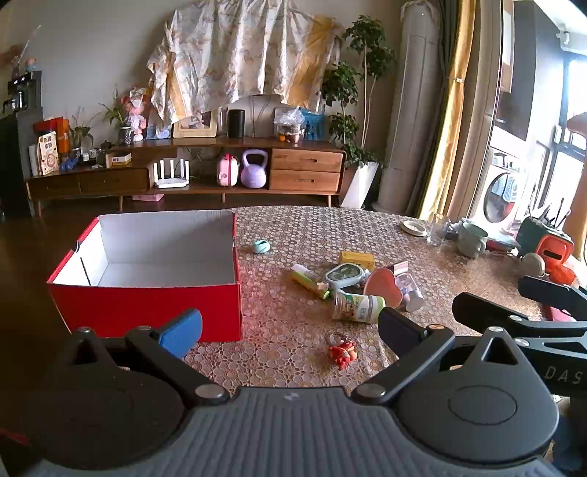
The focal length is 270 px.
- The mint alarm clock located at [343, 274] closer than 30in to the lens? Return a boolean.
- true
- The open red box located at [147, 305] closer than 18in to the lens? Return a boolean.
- true
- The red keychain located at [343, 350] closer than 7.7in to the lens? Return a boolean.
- false
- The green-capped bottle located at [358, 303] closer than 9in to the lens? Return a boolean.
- false
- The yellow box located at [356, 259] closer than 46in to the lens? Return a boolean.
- true
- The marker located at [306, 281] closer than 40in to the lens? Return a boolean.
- true
